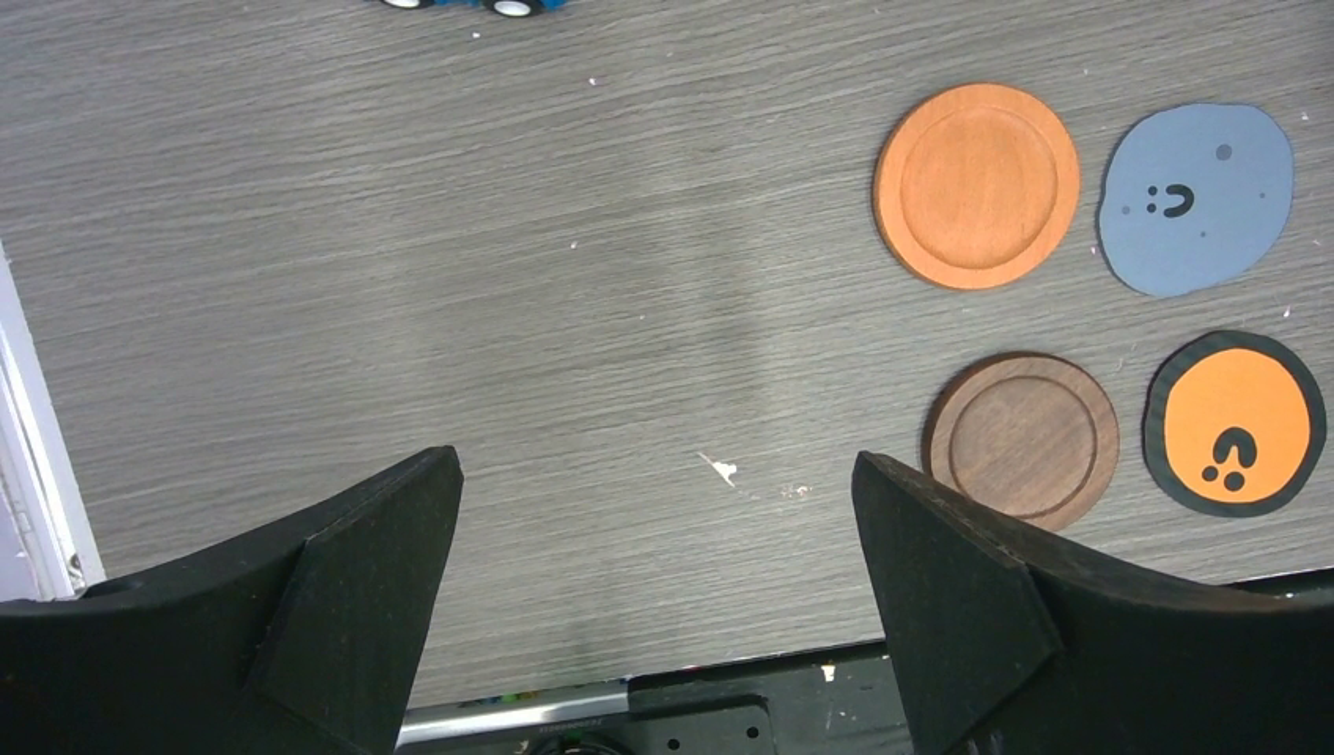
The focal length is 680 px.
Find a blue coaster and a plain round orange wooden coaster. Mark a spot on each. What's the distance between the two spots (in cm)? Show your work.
Blue coaster: at (1197, 187), depth ≈ 30.1 cm
Plain round orange wooden coaster: at (974, 200), depth ≈ 30.1 cm
Difference across the image ≈ 10.1 cm
Depth difference = 30.1 − 30.1 = 0.0 cm
Straight-line distance = √(difference across the image² + depth difference²) = √(10.1² + 0.0²) = 10.1 cm
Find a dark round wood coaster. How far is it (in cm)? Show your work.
Pixel: (1021, 444)
Edge pixels: (940, 399), (1112, 468)
Size in the image = √((1112 − 940)² + (468 − 399)²) = 185 px
Actual size ≈ 8.9 cm
Depth = focal length × actual size ÷ size in the image = 680 × 8.9 ÷ 185 = 32.7 cm
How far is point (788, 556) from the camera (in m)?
0.333
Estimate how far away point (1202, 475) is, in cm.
31.9
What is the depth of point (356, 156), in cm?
31.1
